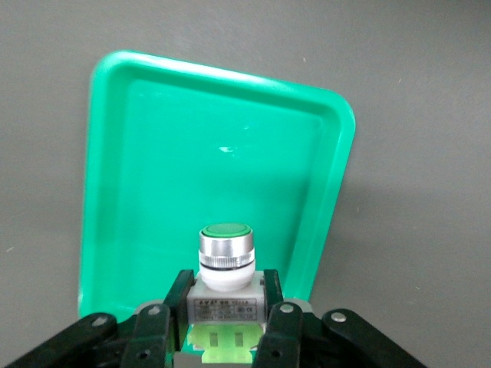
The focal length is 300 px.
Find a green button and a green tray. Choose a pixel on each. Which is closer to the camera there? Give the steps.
Green button: at (232, 229), depth ~ 14.6 cm
Green tray: at (196, 146), depth ~ 32.8 cm
Compare the depths: 14.6 < 32.8
Closer: green button
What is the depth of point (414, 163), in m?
0.328
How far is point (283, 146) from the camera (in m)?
0.326
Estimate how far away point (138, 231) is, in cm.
35.4
